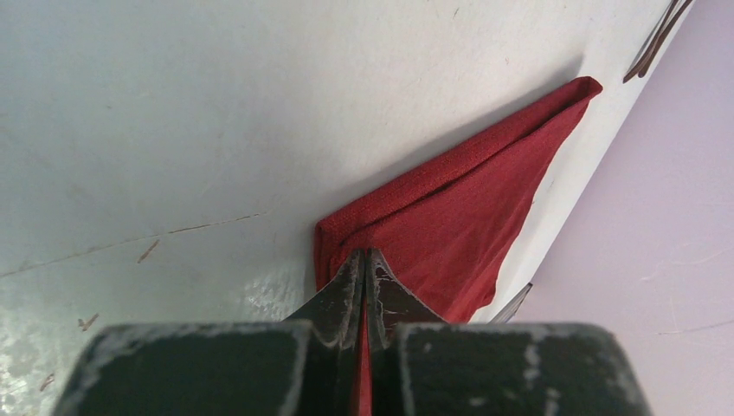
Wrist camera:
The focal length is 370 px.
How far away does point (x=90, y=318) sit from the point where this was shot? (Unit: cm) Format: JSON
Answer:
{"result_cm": 8.0}
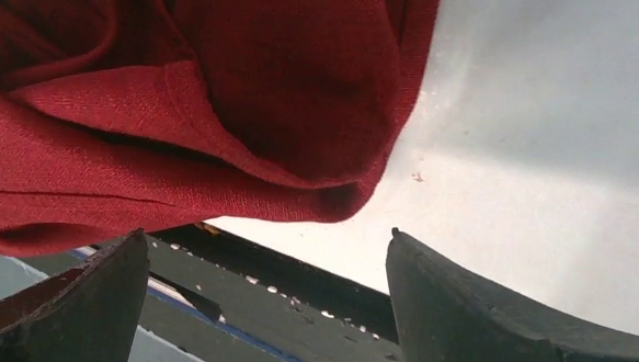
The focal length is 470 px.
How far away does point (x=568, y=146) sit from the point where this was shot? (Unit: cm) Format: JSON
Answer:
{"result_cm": 15.1}
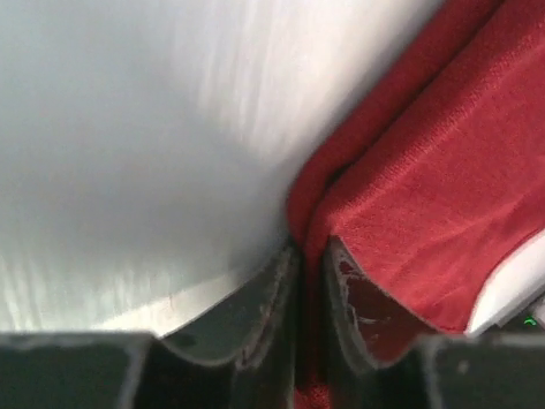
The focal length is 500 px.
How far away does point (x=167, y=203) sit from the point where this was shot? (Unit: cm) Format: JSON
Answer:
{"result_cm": 10.4}
